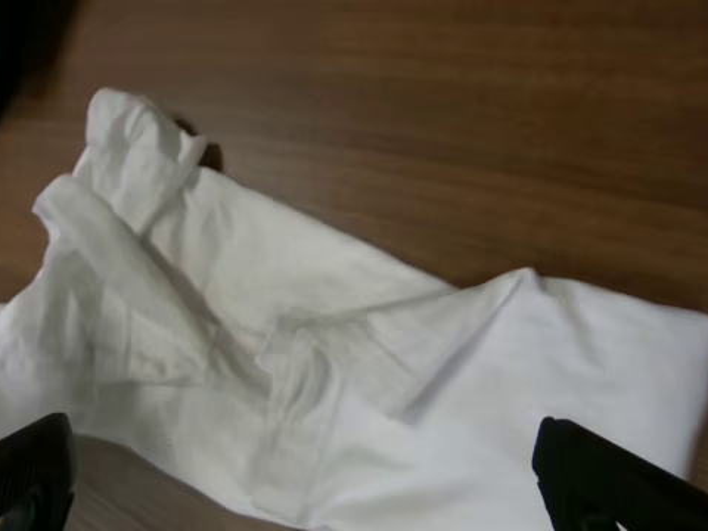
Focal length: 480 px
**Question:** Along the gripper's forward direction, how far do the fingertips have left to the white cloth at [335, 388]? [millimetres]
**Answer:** Around 150mm forward.

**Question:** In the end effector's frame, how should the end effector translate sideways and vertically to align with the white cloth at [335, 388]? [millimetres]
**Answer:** Move the gripper 11mm right and 109mm down.

